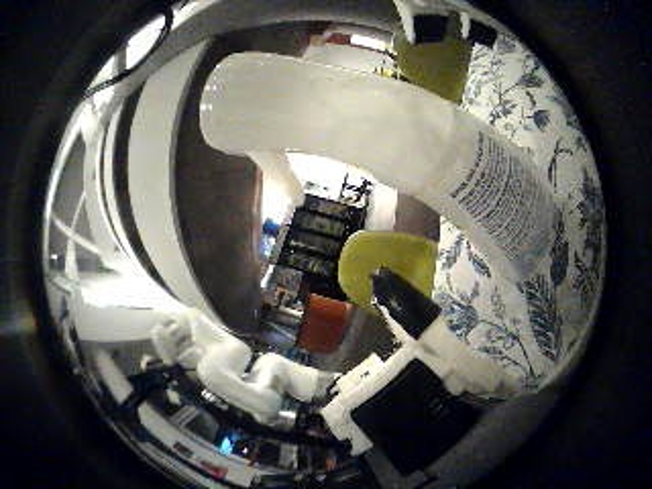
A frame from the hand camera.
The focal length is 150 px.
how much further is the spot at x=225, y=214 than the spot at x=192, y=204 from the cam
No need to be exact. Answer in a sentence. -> I'd say 0.6 m.
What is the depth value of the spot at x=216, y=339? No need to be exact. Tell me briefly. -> About 0.3 m from the camera.
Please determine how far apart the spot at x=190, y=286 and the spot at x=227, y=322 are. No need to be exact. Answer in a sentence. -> They're about 1.4 m apart.
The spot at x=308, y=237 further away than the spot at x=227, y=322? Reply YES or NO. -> YES
